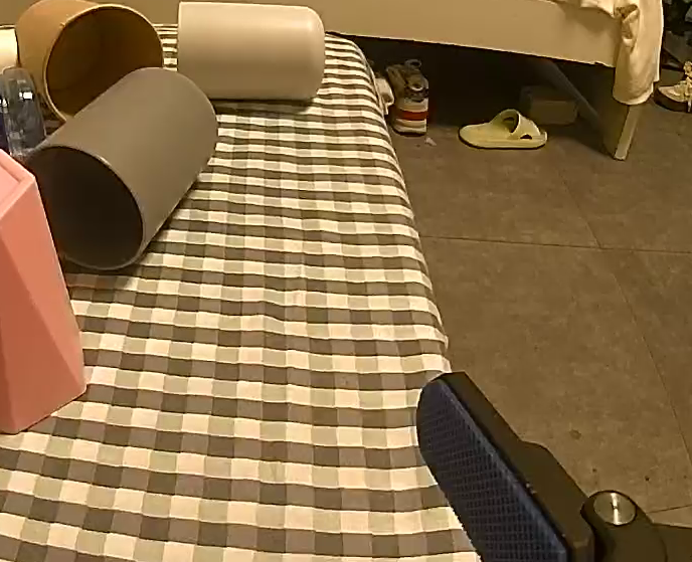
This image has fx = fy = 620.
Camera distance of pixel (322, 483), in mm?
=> 225
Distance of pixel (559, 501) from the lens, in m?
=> 0.082
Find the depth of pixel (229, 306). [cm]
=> 28.4
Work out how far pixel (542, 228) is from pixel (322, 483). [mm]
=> 1159
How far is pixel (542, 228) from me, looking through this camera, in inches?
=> 50.6
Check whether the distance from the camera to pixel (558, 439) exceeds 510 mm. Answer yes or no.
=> Yes.
